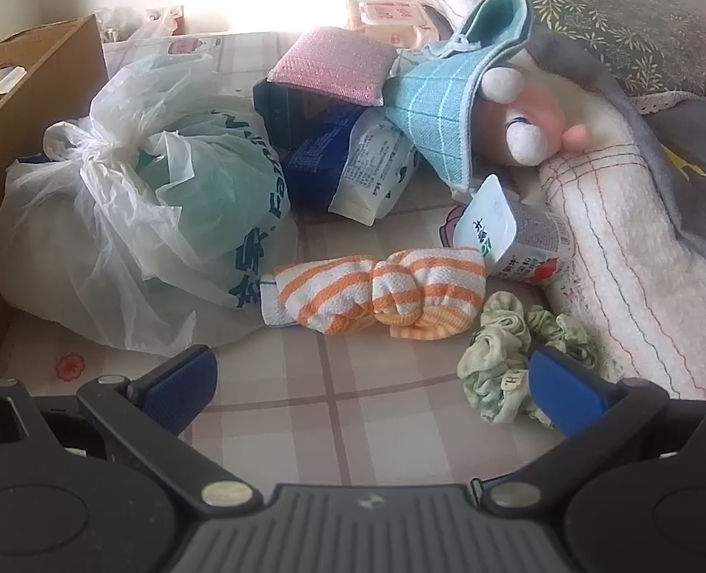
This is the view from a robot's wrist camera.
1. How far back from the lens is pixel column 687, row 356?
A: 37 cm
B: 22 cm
B: 22 cm
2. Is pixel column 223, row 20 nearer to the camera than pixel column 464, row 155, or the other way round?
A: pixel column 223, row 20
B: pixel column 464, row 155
B: pixel column 464, row 155
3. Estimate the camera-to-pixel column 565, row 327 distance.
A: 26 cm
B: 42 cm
A: 26 cm
